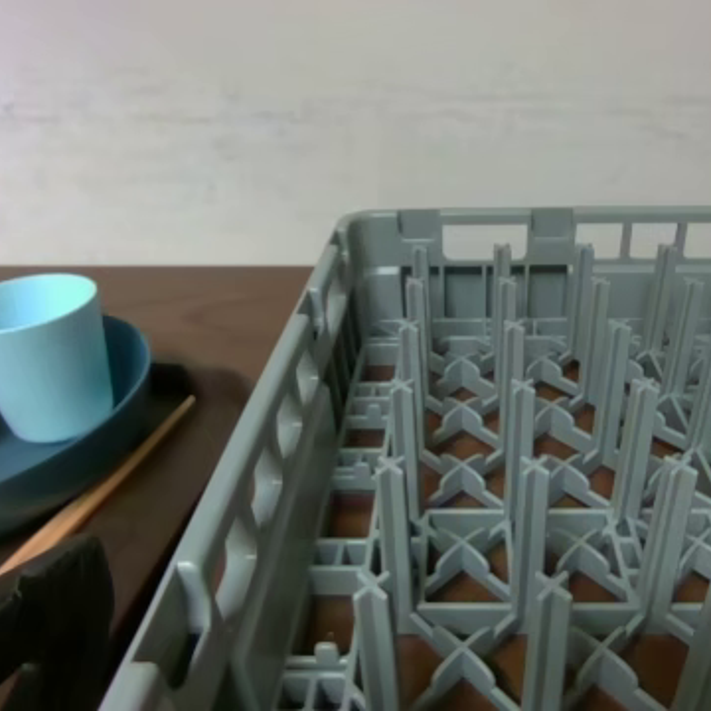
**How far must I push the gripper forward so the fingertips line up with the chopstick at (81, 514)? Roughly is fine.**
Still 191 mm.

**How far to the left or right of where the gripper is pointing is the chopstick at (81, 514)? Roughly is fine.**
192 mm to the left, roughly.

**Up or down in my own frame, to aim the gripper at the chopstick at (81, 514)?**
Shift down.

